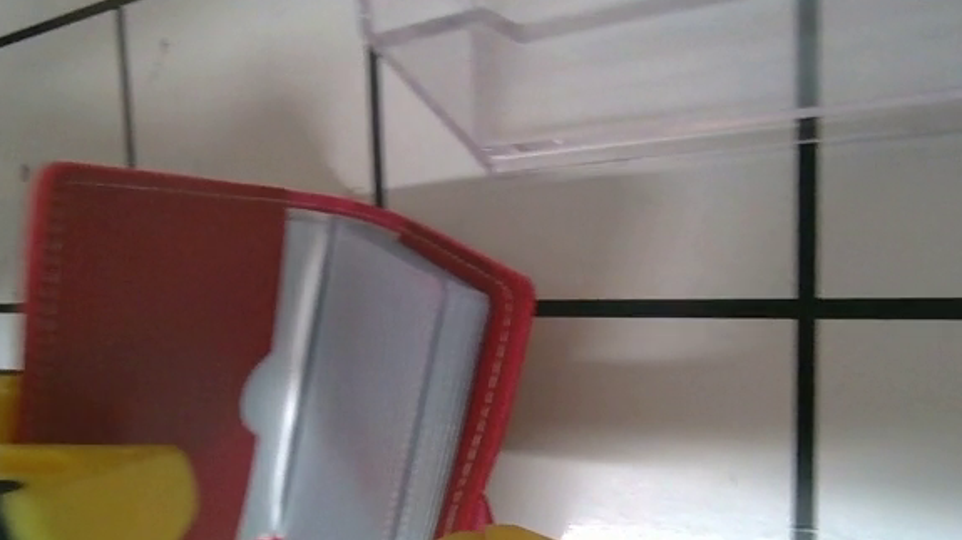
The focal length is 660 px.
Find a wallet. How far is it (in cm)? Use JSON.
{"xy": [325, 350], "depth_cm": 16.2}
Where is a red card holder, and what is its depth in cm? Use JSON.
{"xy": [154, 270], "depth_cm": 13.1}
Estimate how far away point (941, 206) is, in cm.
11.5
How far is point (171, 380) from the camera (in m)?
0.142
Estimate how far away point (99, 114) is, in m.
0.222
